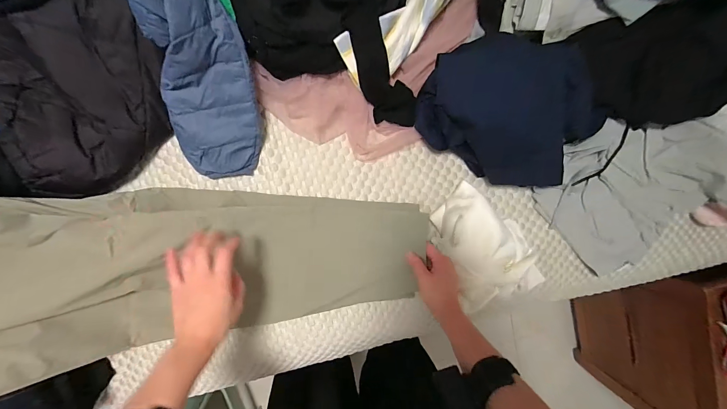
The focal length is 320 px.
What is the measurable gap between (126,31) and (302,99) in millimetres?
260

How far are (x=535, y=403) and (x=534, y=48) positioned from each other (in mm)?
509

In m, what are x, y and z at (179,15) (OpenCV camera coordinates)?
(-0.220, -0.225, 0.381)

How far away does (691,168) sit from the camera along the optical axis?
57.5 centimetres

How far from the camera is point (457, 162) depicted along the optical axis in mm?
589

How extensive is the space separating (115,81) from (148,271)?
0.935 feet

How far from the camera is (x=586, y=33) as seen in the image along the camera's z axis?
50.4 centimetres

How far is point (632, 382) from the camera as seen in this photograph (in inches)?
41.97

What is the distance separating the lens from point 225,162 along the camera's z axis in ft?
1.688

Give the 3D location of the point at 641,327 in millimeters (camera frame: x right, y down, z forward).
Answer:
(851, 376, 980)

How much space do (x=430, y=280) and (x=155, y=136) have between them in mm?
494

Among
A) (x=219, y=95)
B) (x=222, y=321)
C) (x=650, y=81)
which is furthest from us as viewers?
(x=650, y=81)

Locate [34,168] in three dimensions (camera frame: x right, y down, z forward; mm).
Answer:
(-466, -51, 452)

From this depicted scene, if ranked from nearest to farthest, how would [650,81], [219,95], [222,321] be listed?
1. [222,321]
2. [219,95]
3. [650,81]

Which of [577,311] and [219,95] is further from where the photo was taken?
[577,311]

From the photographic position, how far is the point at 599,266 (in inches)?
24.93

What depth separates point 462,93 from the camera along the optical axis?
0.524m

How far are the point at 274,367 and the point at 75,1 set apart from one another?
0.655 metres

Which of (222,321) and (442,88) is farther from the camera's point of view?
(442,88)

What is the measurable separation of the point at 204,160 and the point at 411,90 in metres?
0.354

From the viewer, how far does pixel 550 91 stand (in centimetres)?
51.5

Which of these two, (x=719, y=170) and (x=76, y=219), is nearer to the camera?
(x=76, y=219)

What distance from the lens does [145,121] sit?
49.1 centimetres
